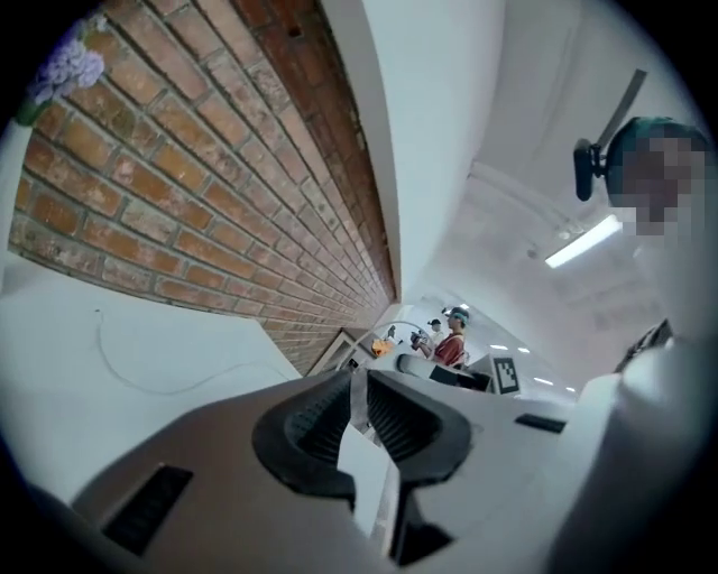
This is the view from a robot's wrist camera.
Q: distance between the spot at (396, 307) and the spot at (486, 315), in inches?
69 inches.

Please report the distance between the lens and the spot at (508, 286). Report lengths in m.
2.69 meters.

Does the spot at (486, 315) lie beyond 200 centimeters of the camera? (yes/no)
Yes.

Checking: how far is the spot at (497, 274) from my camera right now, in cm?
278 centimeters.

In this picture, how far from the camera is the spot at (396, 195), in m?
0.60 meters.

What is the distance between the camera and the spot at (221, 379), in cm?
26 centimeters.

